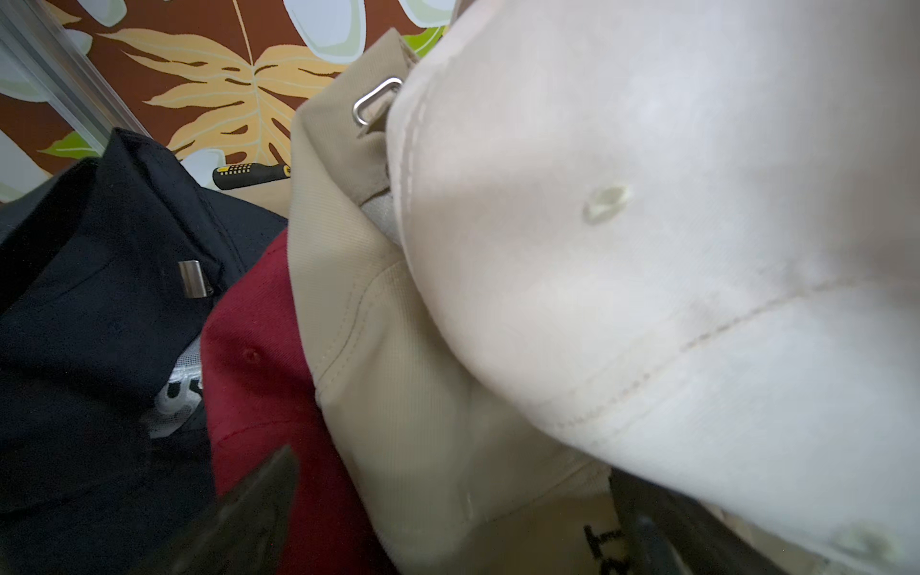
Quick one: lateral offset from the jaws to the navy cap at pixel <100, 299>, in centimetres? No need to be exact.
22 left
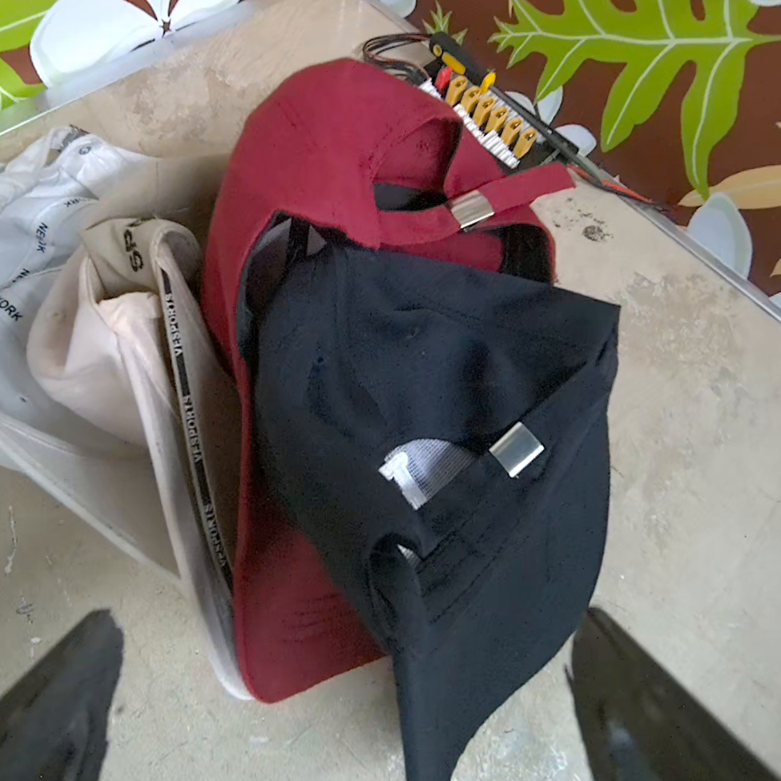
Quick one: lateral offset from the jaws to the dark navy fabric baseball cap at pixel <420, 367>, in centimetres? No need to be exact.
4 right
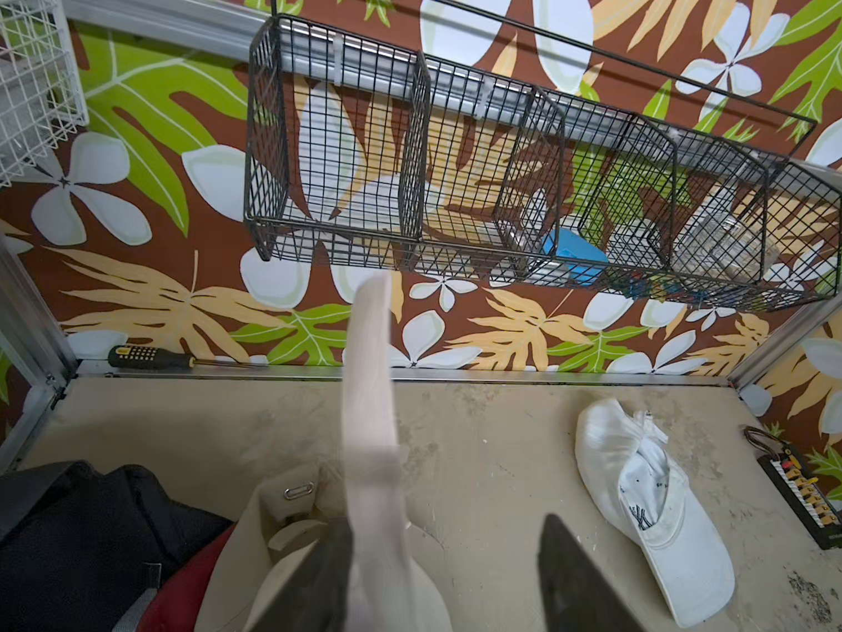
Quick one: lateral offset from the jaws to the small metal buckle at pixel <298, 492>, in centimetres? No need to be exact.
13 left
